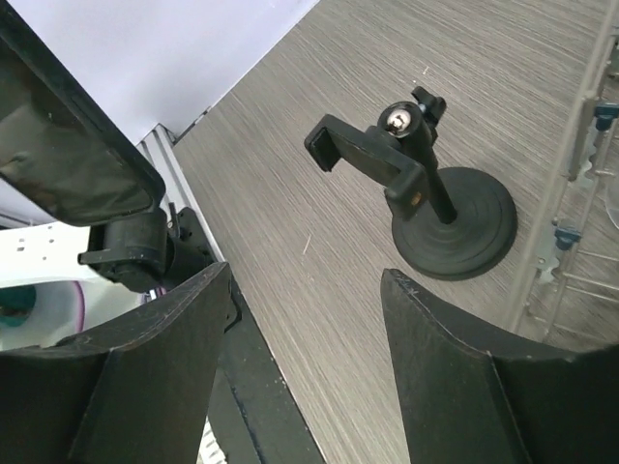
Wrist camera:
<question>Estimate the distance that separates the point at (116, 100) and the point at (454, 233). Roughly is fine. Don't use digits.</question>
<answer>five hundred fifty-nine millimetres</answer>
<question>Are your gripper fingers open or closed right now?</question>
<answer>They are open, with a gap between them.</answer>
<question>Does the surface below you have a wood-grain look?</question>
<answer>Yes, it has a greyish wood-grain look.</answer>
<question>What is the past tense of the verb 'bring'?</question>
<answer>The past tense of 'bring' is 'brought'.</answer>
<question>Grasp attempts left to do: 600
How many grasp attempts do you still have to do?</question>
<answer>There are 600 grasp attempts left to do.</answer>
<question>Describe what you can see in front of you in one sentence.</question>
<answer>Between two dark gripper fingers, a black holder with a round base stands on a grey wood-grain surface, with a clear rack-like structure to the right and a dark panel on a mount to the left.</answer>
<question>So is the point at (454, 233) further from the camera than 500 millimetres, would you say?</question>
<answer>nope</answer>
